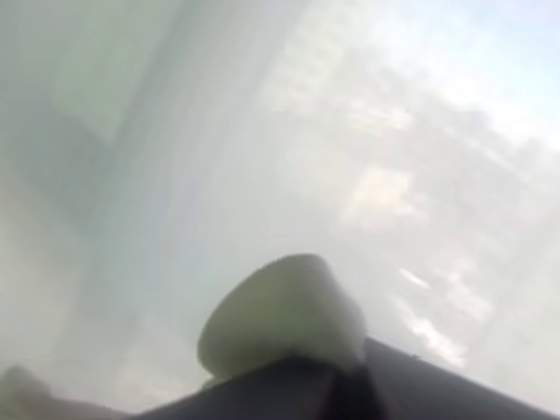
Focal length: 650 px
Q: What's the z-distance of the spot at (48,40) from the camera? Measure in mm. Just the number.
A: 920
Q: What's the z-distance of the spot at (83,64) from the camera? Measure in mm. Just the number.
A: 880
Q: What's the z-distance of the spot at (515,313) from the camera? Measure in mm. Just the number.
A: 599
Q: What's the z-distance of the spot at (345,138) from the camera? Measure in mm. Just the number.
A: 689
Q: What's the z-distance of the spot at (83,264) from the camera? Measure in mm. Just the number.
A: 874
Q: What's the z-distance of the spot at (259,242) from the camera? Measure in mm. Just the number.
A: 739
